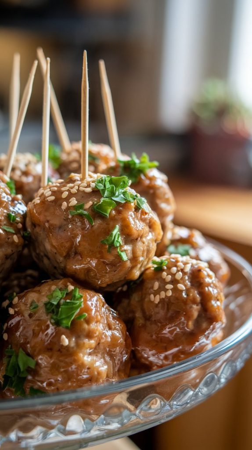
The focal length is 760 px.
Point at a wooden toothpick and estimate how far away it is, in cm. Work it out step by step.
Position in the image: (45, 125)
Endpoints: (43, 186), (48, 57)
Size in pixels = sqrt((48 - 43)^2 + (186 - 57)^2) = 129 px
True size ≈ 4.4 cm
Distance = focal length * true size / size in pixels = 760 * 4.4 / 129 = 25.9 cm
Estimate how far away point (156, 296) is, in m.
0.248
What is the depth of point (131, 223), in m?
0.238
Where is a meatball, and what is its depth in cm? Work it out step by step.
Position in the image: (92, 230)
Endpoints: (27, 217), (156, 244)
Size in pixels = sqrt((156 - 27)^2 + (244 - 217)^2) = 132 px
True size ≈ 4.1 cm
Distance = focal length * true size / size in pixels = 760 * 4.1 / 132 = 23.6 cm
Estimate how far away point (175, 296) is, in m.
0.248
